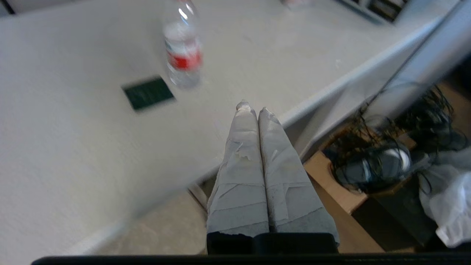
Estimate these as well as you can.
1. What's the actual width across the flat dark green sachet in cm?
8.4
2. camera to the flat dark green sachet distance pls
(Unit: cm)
49.5
